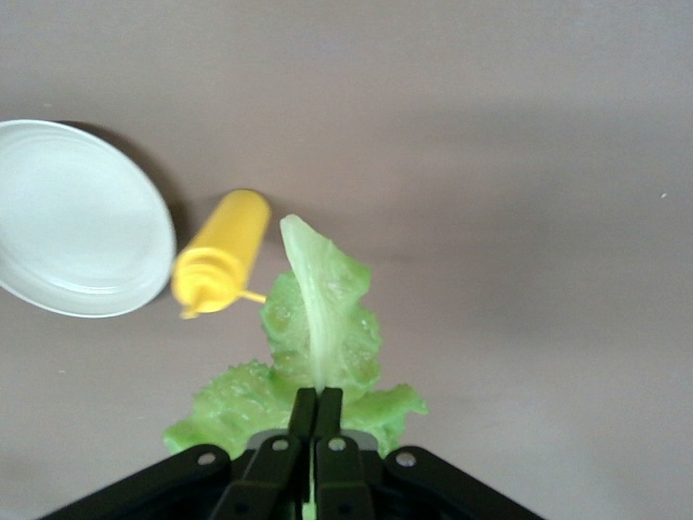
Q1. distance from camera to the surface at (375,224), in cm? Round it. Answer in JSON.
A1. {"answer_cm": 41}

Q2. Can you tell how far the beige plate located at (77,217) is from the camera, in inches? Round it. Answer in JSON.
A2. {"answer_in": 16}

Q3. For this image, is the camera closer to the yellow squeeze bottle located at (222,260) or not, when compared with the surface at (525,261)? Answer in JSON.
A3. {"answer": true}

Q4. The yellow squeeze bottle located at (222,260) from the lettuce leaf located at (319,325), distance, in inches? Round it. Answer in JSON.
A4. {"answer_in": 6}

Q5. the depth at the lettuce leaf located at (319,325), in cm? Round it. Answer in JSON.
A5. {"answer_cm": 17}

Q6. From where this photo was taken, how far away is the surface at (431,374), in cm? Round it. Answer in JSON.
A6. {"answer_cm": 51}

